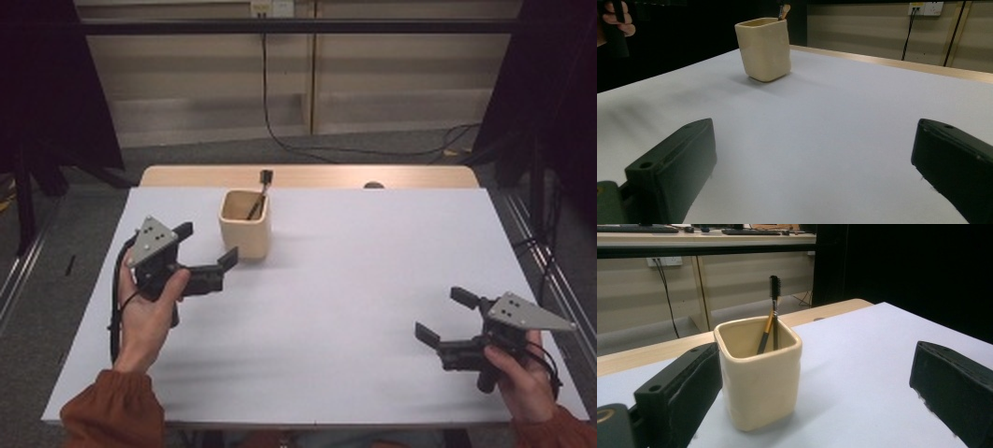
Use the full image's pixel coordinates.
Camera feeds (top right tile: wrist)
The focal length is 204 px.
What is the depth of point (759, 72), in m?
0.401
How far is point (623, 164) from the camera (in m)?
0.251
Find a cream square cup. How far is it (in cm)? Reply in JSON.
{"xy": [765, 48], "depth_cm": 37.5}
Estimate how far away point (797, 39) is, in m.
1.391
